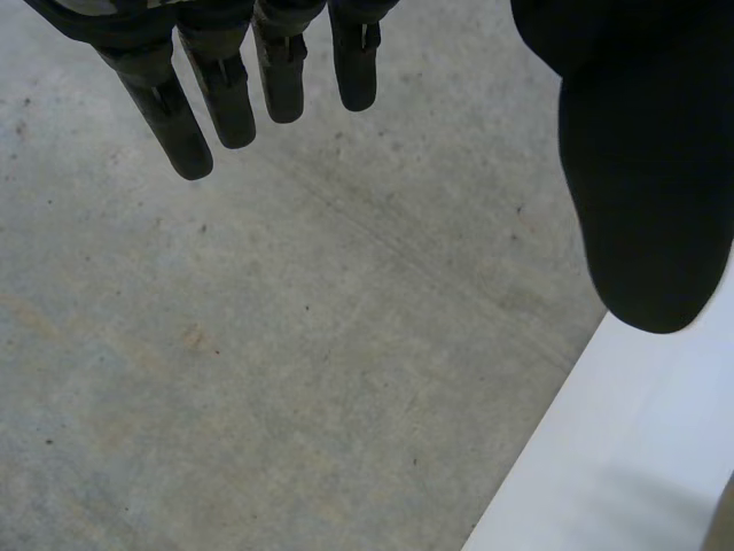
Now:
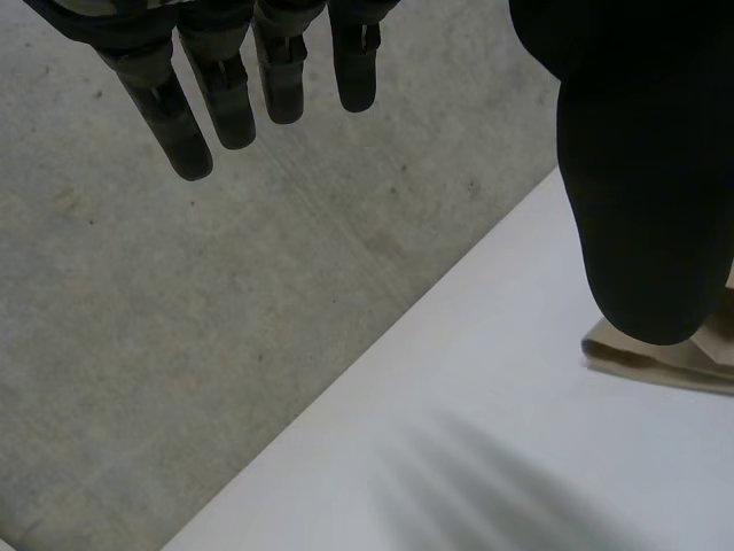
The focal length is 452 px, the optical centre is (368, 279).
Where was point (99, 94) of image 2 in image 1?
[203, 228]
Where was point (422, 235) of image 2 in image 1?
[563, 278]
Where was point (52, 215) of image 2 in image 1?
[181, 354]
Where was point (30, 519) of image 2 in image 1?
out of view
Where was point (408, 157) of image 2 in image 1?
[520, 197]
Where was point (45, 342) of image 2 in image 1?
[195, 486]
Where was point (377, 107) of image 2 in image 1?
[471, 155]
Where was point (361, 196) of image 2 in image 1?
[480, 253]
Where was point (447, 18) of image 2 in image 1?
[519, 45]
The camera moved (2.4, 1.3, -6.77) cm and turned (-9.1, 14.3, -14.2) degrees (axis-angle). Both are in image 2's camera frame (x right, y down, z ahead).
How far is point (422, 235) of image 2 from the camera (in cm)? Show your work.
In image 1: (563, 278)
Lens distortion: small
Without the rotation = (563, 278) rotated by (9.1, -14.3, 14.2) degrees = (445, 240)
Parallax in x = 445 - 422 = 23 px
Pixels from centre = 445 - 368 = 77 px
Depth = (focal length · move right - pixels from centre · move ahead) / parallax = (452 · 2.4 - 77 · (-6.77)) / 23 = (1084.8 - (-521.29)) / 23 = 1606.09 / 23 = 69.8 cm
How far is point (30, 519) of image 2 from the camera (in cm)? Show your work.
In image 1: out of view, so can't triangulate
Depth ≈ 55.1 cm
